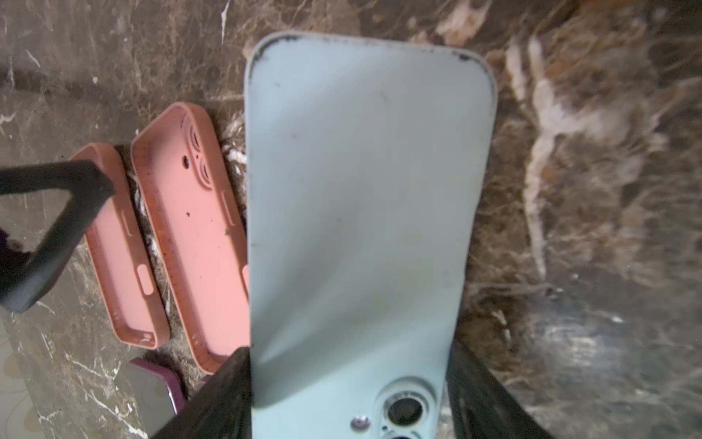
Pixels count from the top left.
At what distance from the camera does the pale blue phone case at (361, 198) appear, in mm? approximately 77 millimetres
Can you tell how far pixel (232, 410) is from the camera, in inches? approximately 3.1 inches
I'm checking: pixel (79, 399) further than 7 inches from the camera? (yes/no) yes
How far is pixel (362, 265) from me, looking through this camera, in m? approximately 0.081 metres
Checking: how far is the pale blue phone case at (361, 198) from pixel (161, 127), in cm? approximately 13.8 centimetres
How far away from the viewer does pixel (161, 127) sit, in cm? approximately 14.2 centimetres
